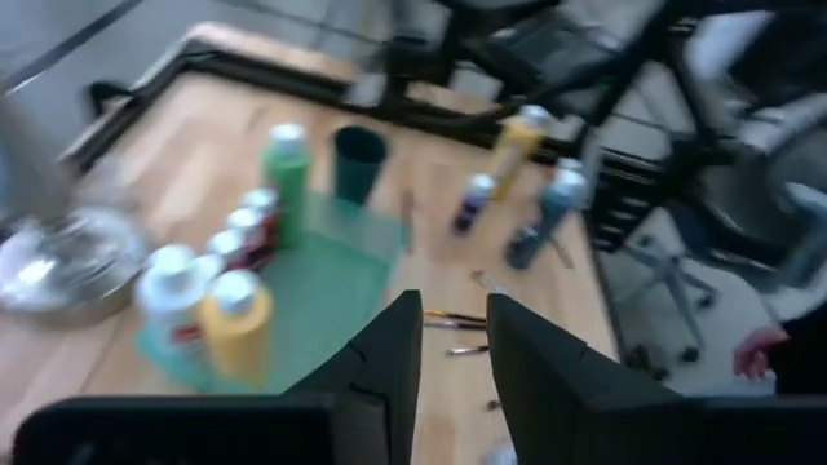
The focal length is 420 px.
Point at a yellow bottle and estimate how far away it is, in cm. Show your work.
Position in the image: (523, 133)
Edge pixels: (498, 140), (525, 158)
Size in pixels = sqrt((525 - 498)**2 + (158 - 140)**2) = 32 px
True size ~ 5.0 cm
Depth = focal length * true size / size in pixels = 420 * 5.0 / 32 = 65.6 cm
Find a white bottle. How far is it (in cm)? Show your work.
Position in the image: (171, 288)
Edge pixels: (136, 298), (197, 304)
Size in pixels = sqrt((197 - 136)**2 + (304 - 298)**2) = 61 px
True size ~ 4.2 cm
Depth = focal length * true size / size in pixels = 420 * 4.2 / 61 = 28.9 cm
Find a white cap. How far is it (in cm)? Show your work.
Position in the image: (234, 286)
Edge pixels: (226, 313), (240, 270)
Size in pixels = sqrt((240 - 226)**2 + (313 - 270)**2) = 45 px
True size ~ 3.2 cm
Depth = focal length * true size / size in pixels = 420 * 3.2 / 45 = 29.9 cm
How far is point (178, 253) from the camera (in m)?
0.302
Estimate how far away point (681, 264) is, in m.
1.845
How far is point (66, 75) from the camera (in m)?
1.795
